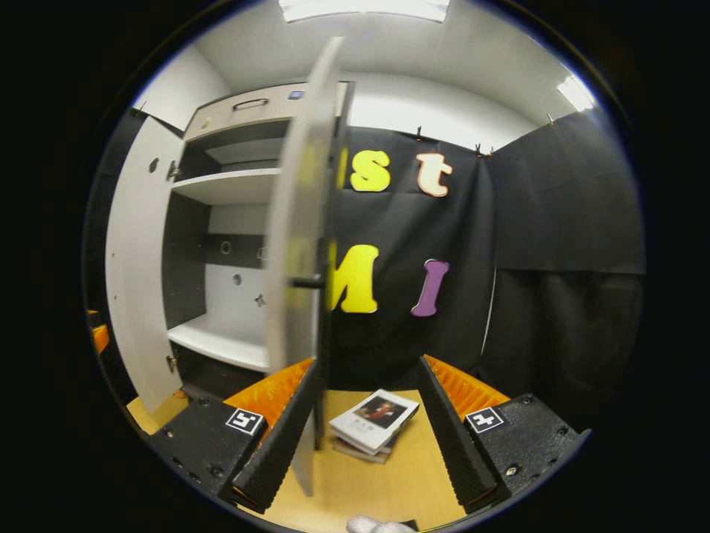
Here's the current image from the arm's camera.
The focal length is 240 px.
Pixel x=363, y=196 is how far from the camera?
Options: 940 millimetres | 551 millimetres
=> 940 millimetres
Measure pixel x=560, y=312 to pixel x=470, y=108, straight line.
Options: 2620 millimetres | 1411 millimetres | 760 millimetres
=> 1411 millimetres
Tell me how far into the scene pixel x=207, y=252 sits, measured from the camera.
Options: 718 millimetres | 1450 millimetres | 2926 millimetres
=> 718 millimetres
Does the camera see pixel x=388, y=106 at a greater distance than pixel x=560, y=312?
Options: Yes | No
=> Yes
Let me check the distance from pixel x=388, y=106 to pixel x=207, y=252.
Options: 1200 millimetres | 818 millimetres | 558 millimetres
=> 1200 millimetres
Tell me the distance from the viewpoint to pixel x=440, y=134.
Options: 1010 millimetres | 2074 millimetres
=> 1010 millimetres
